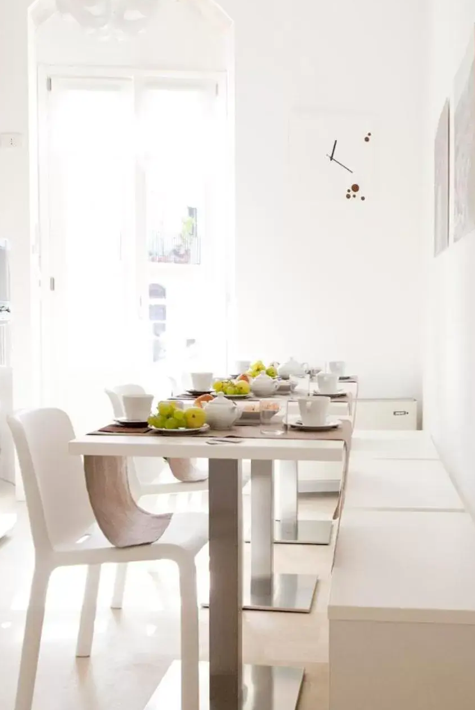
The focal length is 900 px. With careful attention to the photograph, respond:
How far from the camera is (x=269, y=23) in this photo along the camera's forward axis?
17.4 feet

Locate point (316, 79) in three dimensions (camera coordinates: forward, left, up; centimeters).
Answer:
(534, -46, 161)

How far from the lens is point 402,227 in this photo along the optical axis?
17.6 ft

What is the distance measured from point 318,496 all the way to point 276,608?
1.96m

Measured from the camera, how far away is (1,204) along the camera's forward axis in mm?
5206

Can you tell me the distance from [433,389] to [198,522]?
224 centimetres

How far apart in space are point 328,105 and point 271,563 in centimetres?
300

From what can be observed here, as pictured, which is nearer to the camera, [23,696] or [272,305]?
[23,696]

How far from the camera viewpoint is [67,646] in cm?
287

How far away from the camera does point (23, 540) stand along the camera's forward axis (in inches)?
169

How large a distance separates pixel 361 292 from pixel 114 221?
161 centimetres

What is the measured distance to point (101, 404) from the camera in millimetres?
5780

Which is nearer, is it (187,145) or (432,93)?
(432,93)

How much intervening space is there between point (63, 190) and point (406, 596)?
430cm

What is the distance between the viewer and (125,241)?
5689 millimetres

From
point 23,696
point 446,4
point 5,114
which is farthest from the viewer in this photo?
point 5,114

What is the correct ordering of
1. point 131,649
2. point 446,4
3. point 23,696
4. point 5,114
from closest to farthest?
point 23,696 < point 131,649 < point 446,4 < point 5,114

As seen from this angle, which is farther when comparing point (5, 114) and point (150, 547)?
point (5, 114)

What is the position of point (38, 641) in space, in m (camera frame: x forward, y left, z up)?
(2.33, 0.52, -0.74)

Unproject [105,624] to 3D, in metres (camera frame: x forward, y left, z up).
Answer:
(3.07, 0.45, -0.92)

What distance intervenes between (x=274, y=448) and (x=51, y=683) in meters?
1.08

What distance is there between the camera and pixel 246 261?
539 centimetres

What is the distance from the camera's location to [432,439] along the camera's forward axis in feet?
14.4
